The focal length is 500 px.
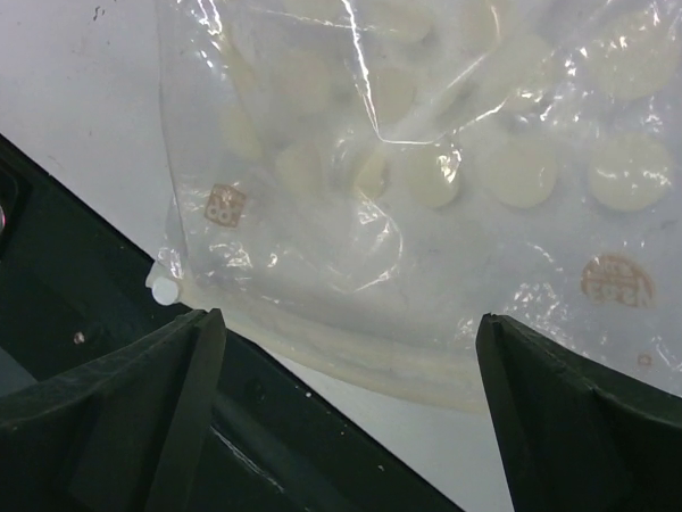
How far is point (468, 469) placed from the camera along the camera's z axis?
258mm

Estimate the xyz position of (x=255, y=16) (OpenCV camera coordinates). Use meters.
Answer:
(-0.046, -0.130, 0.269)

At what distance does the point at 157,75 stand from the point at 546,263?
244mm

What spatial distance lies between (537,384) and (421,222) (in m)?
0.156

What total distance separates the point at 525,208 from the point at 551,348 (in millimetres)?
140

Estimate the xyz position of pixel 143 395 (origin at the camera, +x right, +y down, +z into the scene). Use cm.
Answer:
(-3.8, 2.7, 9.6)

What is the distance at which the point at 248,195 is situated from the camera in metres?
0.285

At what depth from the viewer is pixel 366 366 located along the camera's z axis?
272 mm

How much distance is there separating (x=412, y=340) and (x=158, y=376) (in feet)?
0.576

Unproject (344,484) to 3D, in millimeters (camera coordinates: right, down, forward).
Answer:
(3, 132, 285)

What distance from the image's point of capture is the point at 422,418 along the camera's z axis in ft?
0.866

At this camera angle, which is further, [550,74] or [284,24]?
[284,24]

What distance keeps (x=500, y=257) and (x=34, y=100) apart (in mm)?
316

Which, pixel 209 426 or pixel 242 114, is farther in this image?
pixel 209 426

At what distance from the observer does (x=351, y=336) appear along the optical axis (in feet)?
0.894

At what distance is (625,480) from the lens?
68 mm

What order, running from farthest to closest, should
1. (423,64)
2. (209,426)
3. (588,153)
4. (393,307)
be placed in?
(209,426) > (393,307) > (423,64) > (588,153)

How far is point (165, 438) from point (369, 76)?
201mm

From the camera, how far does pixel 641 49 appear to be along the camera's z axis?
0.676ft

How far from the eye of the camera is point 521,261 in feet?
0.771

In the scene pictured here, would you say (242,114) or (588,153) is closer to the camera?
(588,153)

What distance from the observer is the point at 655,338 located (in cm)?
21.8

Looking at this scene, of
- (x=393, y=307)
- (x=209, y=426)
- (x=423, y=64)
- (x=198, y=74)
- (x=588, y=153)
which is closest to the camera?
(x=588, y=153)
